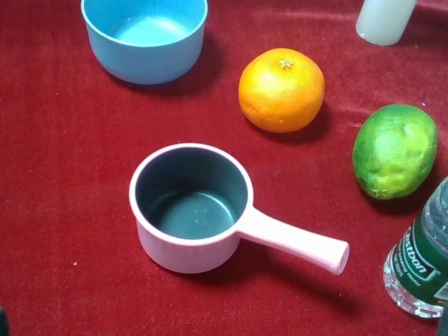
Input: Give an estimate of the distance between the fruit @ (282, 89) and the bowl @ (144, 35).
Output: 0.177m
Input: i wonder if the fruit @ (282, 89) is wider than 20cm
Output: no
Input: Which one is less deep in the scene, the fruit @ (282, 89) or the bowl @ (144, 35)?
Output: the fruit
